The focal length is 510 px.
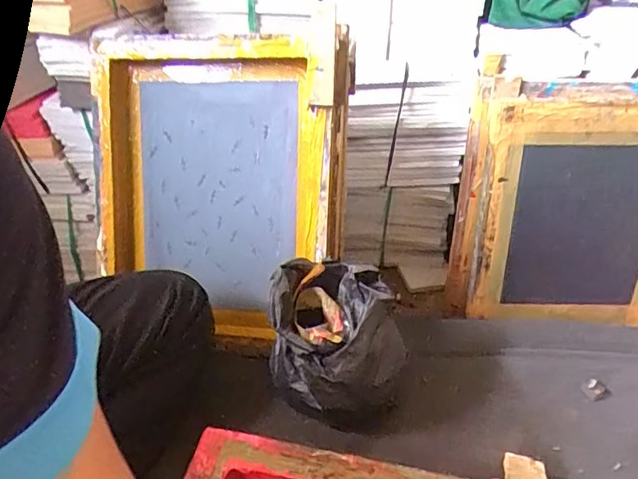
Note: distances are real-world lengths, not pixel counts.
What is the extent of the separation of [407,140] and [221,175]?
424 millimetres

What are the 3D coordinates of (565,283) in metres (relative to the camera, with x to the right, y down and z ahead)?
(0.504, 0.090, 1.047)

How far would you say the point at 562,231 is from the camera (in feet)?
3.190

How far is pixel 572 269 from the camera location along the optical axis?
1.022 meters

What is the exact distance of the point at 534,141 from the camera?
2.794ft

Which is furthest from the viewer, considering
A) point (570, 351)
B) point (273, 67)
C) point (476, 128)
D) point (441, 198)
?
point (441, 198)

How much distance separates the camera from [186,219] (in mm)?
767

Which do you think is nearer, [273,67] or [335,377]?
[335,377]

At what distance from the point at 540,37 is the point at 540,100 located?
17.5cm

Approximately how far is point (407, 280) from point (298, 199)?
1.708ft

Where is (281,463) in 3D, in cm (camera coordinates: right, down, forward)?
(-4.2, 25.2, 57.6)

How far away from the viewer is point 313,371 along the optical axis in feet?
1.959

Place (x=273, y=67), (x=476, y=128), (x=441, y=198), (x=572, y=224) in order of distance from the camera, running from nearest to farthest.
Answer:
(x=273, y=67), (x=476, y=128), (x=572, y=224), (x=441, y=198)

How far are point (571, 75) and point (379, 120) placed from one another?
0.332 metres

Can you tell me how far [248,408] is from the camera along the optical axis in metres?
0.676

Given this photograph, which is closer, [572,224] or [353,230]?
[572,224]

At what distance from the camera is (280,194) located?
732 millimetres

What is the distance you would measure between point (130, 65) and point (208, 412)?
1.597ft

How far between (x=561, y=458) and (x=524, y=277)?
511 mm

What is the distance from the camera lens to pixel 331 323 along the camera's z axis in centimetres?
67.4

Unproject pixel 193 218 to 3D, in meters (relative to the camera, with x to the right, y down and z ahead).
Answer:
(-0.187, -0.031, 0.765)

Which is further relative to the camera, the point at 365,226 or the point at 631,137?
the point at 365,226

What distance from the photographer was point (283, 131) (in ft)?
2.360
